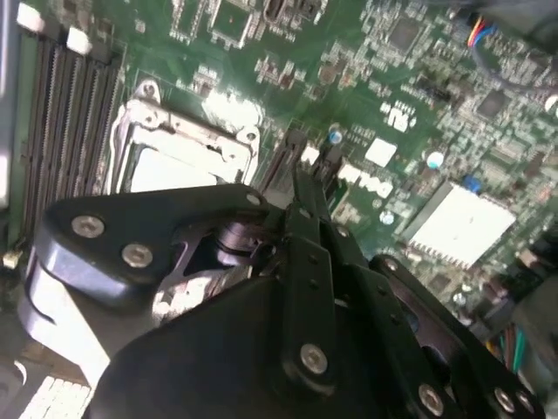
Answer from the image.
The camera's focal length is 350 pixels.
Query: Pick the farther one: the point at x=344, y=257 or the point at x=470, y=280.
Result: As for the point at x=344, y=257 and the point at x=470, y=280, the farther away is the point at x=470, y=280.
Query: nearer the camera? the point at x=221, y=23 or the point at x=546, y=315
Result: Between the point at x=221, y=23 and the point at x=546, y=315, the one more in the foreground is the point at x=221, y=23.
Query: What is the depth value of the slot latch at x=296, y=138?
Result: The slot latch at x=296, y=138 appears at a camera distance of 16.5 cm.
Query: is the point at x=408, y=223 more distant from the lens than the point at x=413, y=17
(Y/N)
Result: Y
